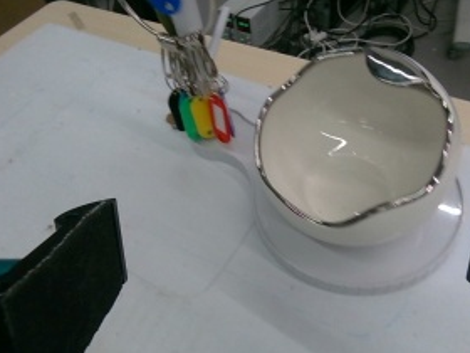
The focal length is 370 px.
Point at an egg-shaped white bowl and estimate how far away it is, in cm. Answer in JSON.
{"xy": [360, 135], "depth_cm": 29.0}
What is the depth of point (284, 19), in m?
1.57
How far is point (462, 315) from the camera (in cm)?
24.9
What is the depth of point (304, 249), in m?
0.28
